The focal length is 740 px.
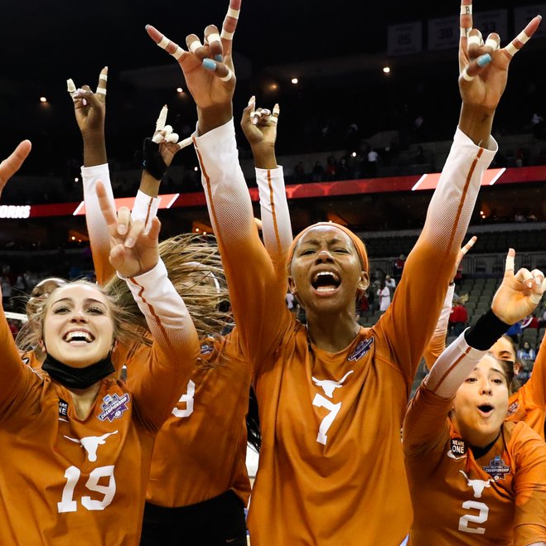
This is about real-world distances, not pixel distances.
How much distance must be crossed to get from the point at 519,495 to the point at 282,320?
101cm

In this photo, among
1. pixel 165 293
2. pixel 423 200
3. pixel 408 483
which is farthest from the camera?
pixel 423 200

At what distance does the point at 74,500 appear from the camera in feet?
6.03

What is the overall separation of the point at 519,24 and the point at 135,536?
22.0 metres

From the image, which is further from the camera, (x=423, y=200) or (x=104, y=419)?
(x=423, y=200)

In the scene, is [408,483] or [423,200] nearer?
[408,483]

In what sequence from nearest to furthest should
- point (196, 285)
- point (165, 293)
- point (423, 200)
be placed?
point (165, 293)
point (196, 285)
point (423, 200)

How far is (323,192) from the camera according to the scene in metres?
20.9

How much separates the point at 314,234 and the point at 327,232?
40 mm

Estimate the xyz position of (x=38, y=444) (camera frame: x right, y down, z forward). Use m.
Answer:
(-0.59, 0.44, 1.88)

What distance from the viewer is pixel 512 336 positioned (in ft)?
43.8

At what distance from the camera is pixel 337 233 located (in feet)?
7.28

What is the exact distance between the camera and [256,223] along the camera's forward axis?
224 centimetres

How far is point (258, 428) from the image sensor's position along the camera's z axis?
260 centimetres

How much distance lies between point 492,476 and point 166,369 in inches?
48.0

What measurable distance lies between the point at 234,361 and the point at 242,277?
577 millimetres

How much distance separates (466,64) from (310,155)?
74.2 feet

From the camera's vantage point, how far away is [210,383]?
2.53m

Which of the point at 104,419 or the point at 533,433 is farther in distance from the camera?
the point at 533,433

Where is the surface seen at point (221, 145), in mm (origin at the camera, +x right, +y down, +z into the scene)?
(-129, -323, 1948)

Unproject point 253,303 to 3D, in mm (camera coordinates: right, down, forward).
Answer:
(-54, 87, 2064)

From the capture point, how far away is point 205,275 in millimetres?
2840

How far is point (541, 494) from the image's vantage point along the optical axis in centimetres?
232
